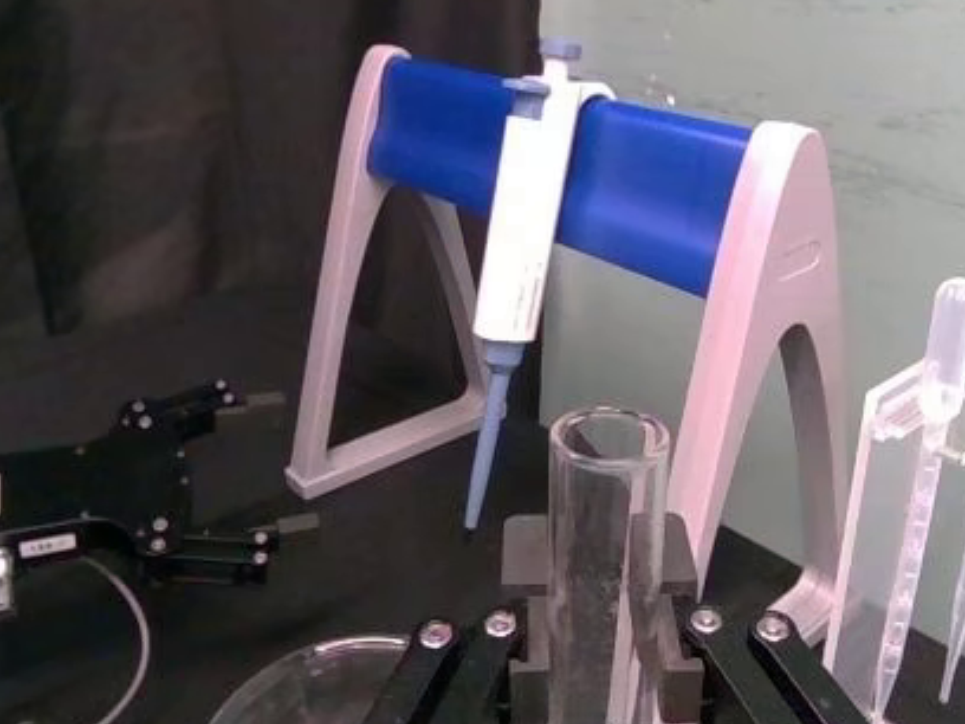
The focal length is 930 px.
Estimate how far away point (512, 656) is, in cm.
13.5
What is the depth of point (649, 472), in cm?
13.8
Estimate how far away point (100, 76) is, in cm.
77.1
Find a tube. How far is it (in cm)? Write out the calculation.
Position in the image: (606, 521)
Edges: (552, 570), (661, 575)
Size in the image = sqrt((661 - 552)**2 + (575 - 570)**2) = 109 px
True size ~ 1.6 cm
Depth = focal length * true size / size in the image = 930 * 1.6 / 109 = 13.7 cm
